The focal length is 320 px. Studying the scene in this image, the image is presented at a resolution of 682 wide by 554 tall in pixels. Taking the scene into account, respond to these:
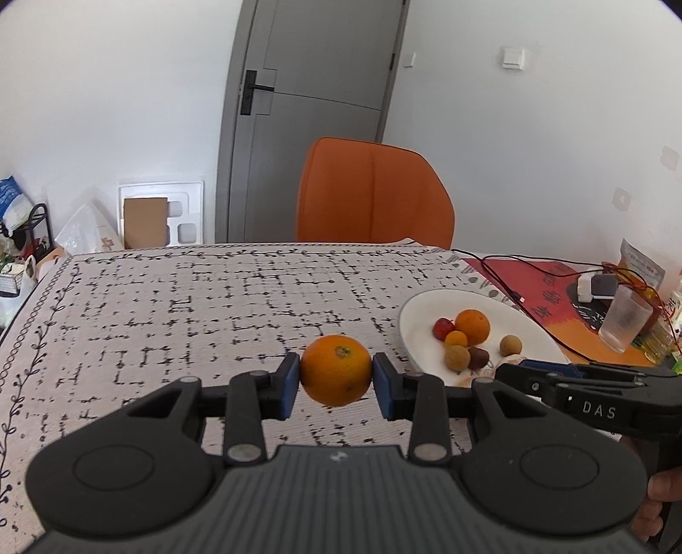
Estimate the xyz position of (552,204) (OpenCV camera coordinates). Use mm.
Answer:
(645, -245, 782)

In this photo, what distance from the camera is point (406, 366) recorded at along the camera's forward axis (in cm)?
29.4

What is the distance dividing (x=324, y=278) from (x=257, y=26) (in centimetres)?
145.1

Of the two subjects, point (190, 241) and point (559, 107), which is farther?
point (190, 241)

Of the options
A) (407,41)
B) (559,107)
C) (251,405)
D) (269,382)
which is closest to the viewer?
(251,405)

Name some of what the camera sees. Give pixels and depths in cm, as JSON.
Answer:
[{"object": "patterned cloth", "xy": [170, 307], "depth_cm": 30.3}, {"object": "orange chair", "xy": [375, 191], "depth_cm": 80.9}]

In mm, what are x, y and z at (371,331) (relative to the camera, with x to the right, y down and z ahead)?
(35, 48, 333)

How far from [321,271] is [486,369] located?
238 millimetres

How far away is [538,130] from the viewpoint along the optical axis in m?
0.773

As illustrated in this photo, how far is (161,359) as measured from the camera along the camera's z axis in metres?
0.240

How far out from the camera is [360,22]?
1239 millimetres

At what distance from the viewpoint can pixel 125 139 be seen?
115.4 centimetres

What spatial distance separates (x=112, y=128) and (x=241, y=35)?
0.751 meters

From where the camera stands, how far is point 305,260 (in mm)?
448

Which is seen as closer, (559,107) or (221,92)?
(559,107)

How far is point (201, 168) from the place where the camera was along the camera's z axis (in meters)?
1.390

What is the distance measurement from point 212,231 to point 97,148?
78.8cm

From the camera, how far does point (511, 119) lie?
34.08 inches
